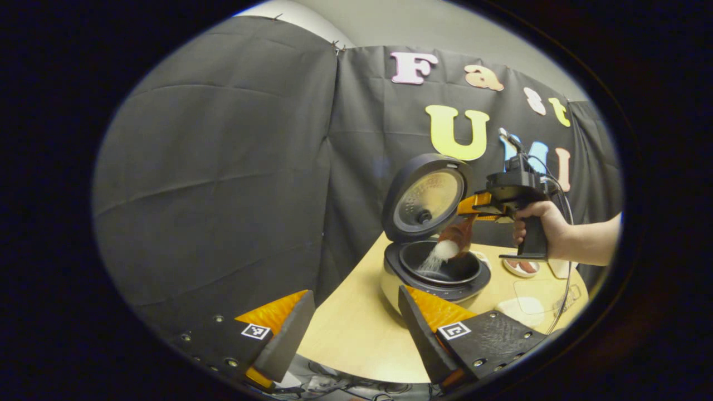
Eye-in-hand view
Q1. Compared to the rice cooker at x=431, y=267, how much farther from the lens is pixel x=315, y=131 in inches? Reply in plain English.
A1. Roughly 13.8 inches.

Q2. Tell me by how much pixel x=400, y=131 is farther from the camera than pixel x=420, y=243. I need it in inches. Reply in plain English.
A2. Around 14.3 inches deeper.

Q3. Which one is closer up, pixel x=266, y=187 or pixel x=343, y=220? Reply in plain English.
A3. It's pixel x=266, y=187.

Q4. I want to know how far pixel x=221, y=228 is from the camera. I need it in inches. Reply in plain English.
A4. Around 20.6 inches.

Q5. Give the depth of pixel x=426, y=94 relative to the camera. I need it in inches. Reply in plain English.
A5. That's 29.4 inches.

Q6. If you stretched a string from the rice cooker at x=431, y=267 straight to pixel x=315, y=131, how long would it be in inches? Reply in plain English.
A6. Somewhere around 34.3 inches.

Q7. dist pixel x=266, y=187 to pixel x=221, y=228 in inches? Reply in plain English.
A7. Straight line: 10.6 inches.

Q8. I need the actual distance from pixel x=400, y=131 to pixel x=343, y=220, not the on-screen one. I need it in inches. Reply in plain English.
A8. Around 25.4 inches, point to point.

